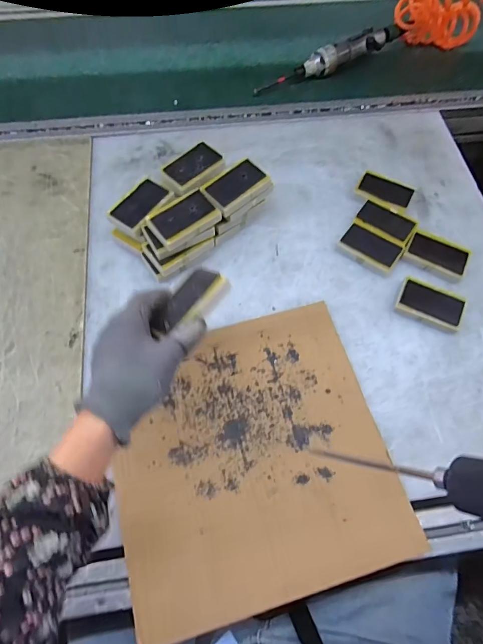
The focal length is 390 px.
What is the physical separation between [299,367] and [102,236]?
0.330 meters

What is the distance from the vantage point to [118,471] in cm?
41.9

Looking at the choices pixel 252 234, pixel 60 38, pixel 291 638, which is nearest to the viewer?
pixel 291 638

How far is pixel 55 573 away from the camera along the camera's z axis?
10.60 inches

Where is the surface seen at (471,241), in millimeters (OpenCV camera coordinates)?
(325, -115, 556)

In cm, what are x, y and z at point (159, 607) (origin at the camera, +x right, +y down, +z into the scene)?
(-7.7, 26.5, 36.5)

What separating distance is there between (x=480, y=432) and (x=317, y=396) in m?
0.188

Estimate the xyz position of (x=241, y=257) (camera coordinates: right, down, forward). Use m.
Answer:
(0.000, -0.089, 0.541)

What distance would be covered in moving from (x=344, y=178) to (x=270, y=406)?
374 millimetres

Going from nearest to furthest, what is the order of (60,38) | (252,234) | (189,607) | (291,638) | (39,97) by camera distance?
(189,607) → (291,638) → (252,234) → (39,97) → (60,38)

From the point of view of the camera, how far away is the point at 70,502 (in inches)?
10.07

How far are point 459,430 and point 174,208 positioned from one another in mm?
426

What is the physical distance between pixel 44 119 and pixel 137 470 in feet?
1.936

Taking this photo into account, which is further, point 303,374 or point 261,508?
point 303,374

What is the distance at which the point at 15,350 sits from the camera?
476mm

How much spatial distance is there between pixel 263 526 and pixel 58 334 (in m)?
0.327

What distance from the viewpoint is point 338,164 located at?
2.039 feet

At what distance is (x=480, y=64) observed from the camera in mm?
738

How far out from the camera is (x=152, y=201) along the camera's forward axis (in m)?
0.518

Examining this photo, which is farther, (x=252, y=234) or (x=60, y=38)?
(x=60, y=38)

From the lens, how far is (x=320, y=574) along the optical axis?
384mm

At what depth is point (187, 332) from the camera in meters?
0.333

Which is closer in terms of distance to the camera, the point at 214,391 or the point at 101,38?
the point at 214,391
